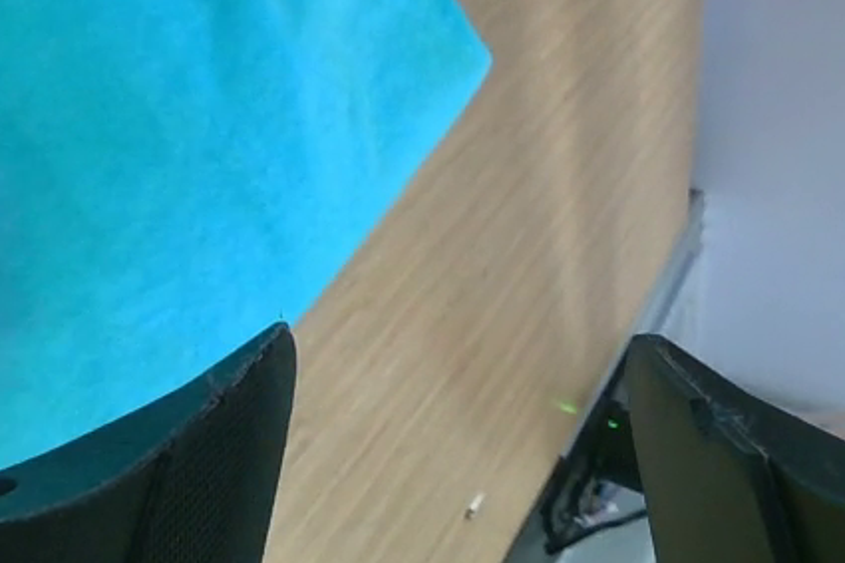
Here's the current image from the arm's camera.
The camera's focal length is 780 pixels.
[request] State the lateral offset of the cloth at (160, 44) with respect to the gripper tips. (in meters) Just the number. Positive means left.
[reply] +0.072
[request] Tool tip moves 0.049 meters along its heading. Still short of the cloth afterwards?
[reply] yep
